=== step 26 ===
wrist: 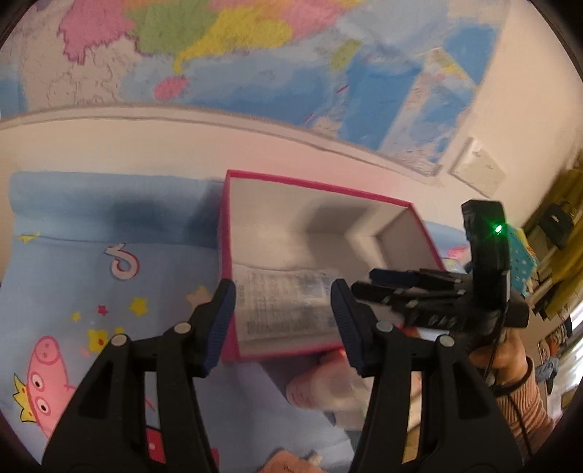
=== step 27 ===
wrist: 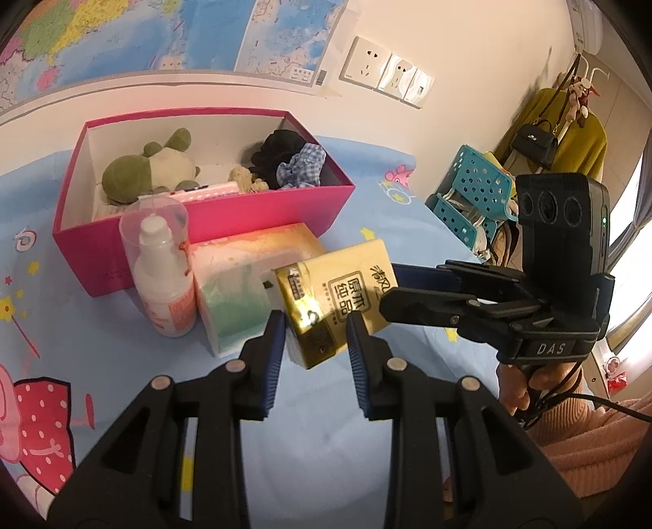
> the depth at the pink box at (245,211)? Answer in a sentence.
Seen from the camera, the pink box at (245,211) lies at a depth of 0.197 m.
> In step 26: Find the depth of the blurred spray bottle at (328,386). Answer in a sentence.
The blurred spray bottle at (328,386) sits 0.128 m from the camera.
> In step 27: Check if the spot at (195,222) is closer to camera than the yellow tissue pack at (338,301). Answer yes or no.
no
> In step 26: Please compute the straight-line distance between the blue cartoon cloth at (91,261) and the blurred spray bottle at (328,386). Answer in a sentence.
In the real scene, the blue cartoon cloth at (91,261) and the blurred spray bottle at (328,386) are separated by 0.278 m, point to point.
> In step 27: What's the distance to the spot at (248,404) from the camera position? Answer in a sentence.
As far as I can tell, the spot at (248,404) is 0.065 m from the camera.
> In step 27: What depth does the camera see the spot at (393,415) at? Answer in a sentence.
As far as I can tell, the spot at (393,415) is 0.065 m from the camera.
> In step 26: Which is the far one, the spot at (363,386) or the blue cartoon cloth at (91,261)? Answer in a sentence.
From the camera's viewpoint, the farther of the spot at (363,386) and the blue cartoon cloth at (91,261) is the blue cartoon cloth at (91,261).
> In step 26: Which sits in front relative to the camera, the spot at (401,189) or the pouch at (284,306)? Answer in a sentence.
Of the spot at (401,189) and the pouch at (284,306), the camera is closer to the pouch at (284,306).
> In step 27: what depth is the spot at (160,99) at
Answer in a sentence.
The estimated depth of the spot at (160,99) from the camera is 0.232 m.
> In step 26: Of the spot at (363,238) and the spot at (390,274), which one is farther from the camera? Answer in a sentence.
Given the spot at (390,274) and the spot at (363,238), the farther one from the lens is the spot at (363,238).
